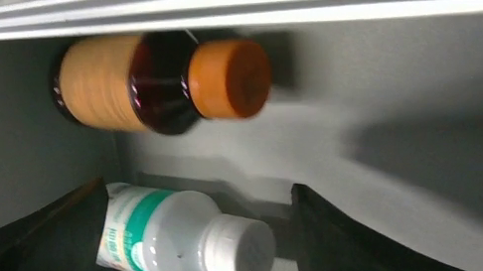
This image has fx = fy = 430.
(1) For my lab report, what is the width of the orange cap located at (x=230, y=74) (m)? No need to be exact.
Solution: approx. 0.03 m
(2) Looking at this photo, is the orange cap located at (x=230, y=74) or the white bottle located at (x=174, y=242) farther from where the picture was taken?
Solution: the white bottle
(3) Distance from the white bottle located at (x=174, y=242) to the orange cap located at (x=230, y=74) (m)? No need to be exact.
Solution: approx. 0.08 m
